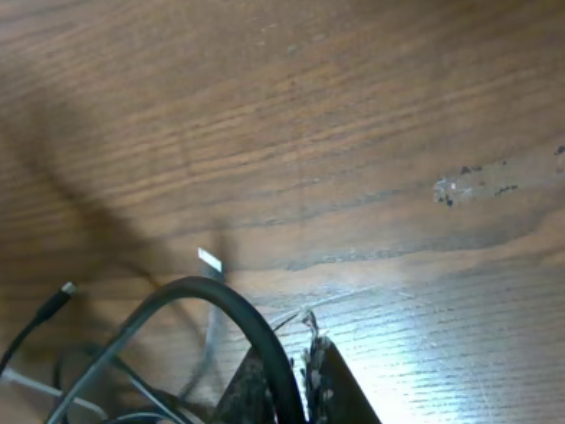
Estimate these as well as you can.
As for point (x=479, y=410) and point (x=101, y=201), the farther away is point (x=101, y=201).
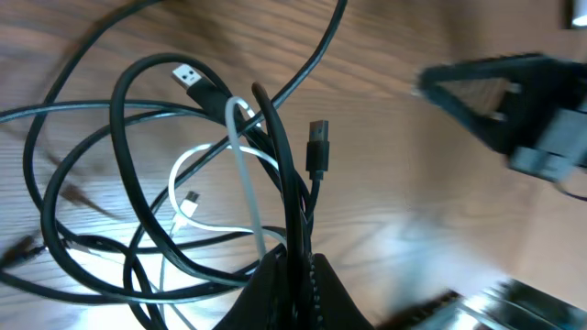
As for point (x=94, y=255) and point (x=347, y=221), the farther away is point (x=347, y=221).
